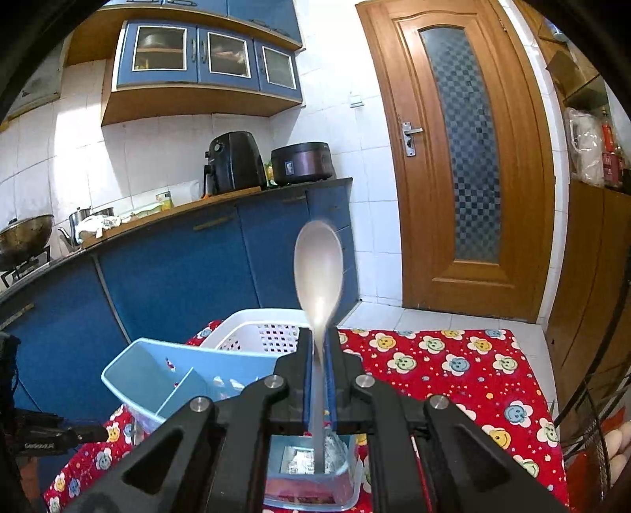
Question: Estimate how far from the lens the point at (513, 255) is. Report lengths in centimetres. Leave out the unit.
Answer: 92.8

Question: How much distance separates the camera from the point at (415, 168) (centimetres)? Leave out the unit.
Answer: 106.1

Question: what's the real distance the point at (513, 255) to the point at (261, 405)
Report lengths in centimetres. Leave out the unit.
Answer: 134.7

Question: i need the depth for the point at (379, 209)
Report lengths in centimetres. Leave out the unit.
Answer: 129.0

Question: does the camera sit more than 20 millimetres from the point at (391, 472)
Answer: Yes

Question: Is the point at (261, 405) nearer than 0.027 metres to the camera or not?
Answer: No

